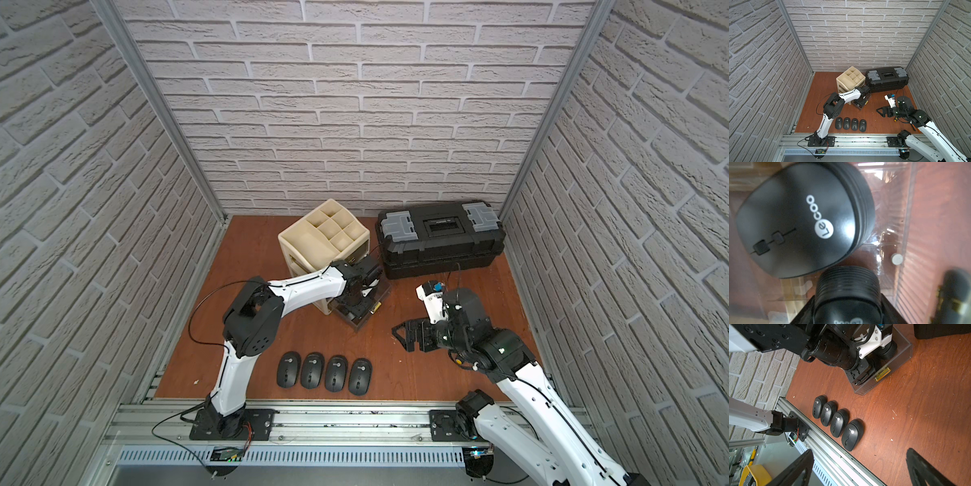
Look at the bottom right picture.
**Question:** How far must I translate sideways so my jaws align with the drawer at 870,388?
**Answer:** right: 2.7 centimetres

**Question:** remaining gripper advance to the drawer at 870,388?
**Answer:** 23.5 centimetres

